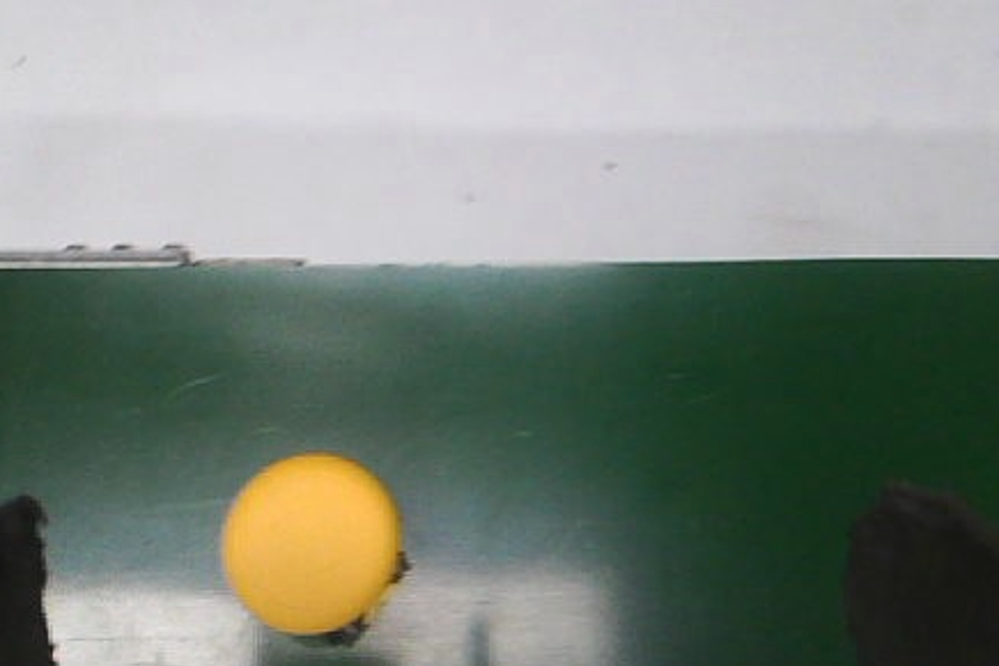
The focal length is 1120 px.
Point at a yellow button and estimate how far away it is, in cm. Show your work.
Position in the image: (311, 533)
Opposite edges: (223, 543), (400, 543)
Size in pixels = 400 − 223 = 177 px
Physical size ≈ 3.7 cm
Depth = focal length × physical size / size in pixels = 1120 × 3.7 / 177 = 23.4 cm
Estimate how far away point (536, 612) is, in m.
0.307
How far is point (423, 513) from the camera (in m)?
0.312
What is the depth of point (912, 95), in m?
0.436
